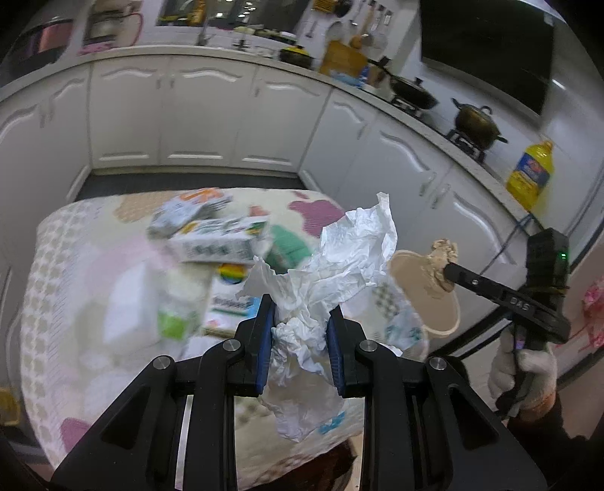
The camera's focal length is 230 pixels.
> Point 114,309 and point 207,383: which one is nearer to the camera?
Point 207,383
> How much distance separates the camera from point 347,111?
41.9 inches
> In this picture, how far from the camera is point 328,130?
47.9 inches
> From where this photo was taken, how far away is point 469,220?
23.6 inches
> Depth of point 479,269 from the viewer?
22.5 inches
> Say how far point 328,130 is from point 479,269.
41.8 inches
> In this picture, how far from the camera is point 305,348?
3.9 inches
